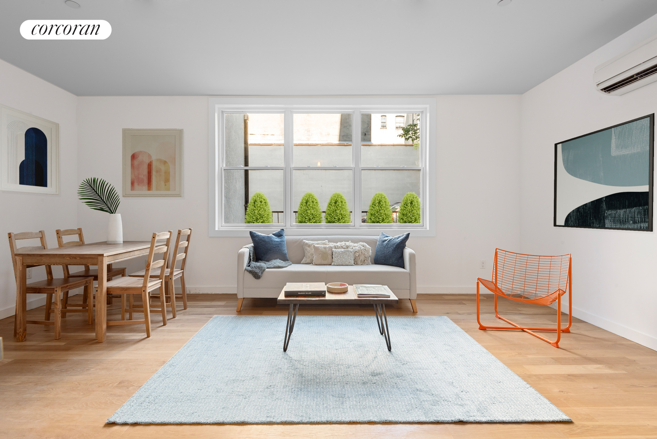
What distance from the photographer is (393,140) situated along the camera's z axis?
5.25 m

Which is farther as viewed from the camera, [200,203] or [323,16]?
[200,203]

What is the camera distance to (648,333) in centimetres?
305

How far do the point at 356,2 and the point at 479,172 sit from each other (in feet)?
9.96

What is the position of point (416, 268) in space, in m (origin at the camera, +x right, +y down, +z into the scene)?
(1.04, 0.57, 4.42)

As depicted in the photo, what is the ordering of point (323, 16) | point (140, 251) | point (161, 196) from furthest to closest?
point (161, 196)
point (140, 251)
point (323, 16)

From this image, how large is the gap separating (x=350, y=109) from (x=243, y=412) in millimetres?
4147

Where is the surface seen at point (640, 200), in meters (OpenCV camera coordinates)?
(2.60, -0.16, 3.11)

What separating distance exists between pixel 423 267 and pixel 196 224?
10.2ft

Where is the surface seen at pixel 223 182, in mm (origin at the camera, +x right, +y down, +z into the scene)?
(-1464, -519, 5227)

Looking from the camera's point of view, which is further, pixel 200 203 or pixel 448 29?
pixel 200 203

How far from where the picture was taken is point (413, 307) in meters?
4.10

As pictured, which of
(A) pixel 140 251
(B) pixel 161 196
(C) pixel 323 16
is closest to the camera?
(C) pixel 323 16

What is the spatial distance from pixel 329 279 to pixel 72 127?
3933 mm

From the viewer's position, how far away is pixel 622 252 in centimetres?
332

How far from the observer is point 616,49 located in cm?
335

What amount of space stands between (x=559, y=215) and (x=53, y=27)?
206 inches

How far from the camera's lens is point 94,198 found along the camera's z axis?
438 cm

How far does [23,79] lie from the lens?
411 centimetres

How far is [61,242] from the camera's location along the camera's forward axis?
3.90 meters

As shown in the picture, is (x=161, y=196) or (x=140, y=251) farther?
(x=161, y=196)

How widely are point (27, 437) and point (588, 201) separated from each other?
15.1ft

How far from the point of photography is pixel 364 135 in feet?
17.2
